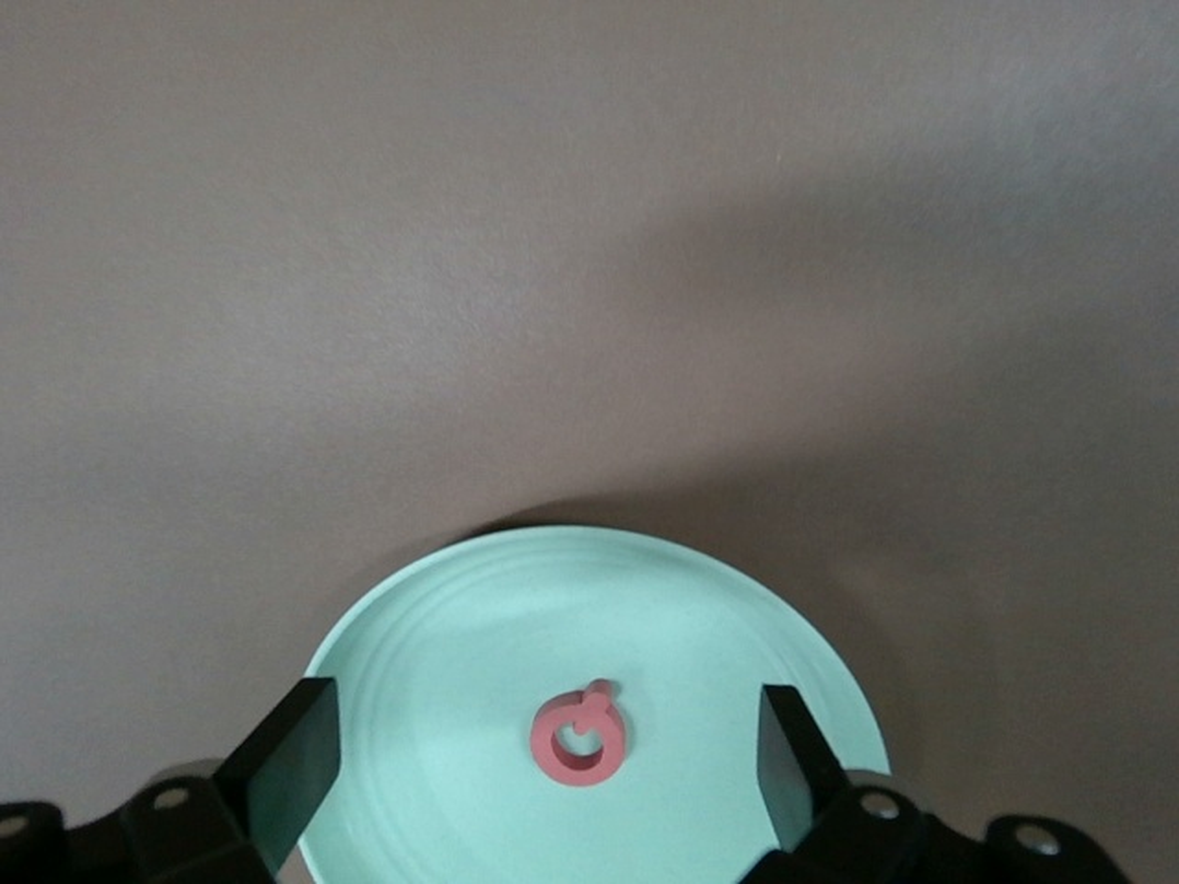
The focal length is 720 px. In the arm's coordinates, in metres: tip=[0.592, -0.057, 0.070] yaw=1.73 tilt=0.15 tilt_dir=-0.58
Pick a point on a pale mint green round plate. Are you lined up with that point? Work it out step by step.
Pale mint green round plate: at (424, 647)
Going straight down, the gripper lands at: (586, 594)
Gap right in the image ~ -0.056 m
Gap up in the image ~ -0.021 m
Image right, in the arm's axes = (cos(yaw), sin(yaw)) = (cos(1.73), sin(1.73)) = (-0.159, 0.987)
Image up, in the arm's axes = (-sin(yaw), cos(yaw)) = (-0.987, -0.159)
Move = gap right * image right + gap up * image up = -0.056 * (-0.159, 0.987) + (-0.021) * (-0.987, -0.159) = (0.030, -0.052) m
New position = tip + move = (0.592, -0.057) + (0.030, -0.052) = (0.622, -0.109) m
Length of the move = sqrt(0.030**2 + (-0.052)**2) = 0.060 m
Lined up (within 0.02 m)? 0.060 >= 0.02, so no
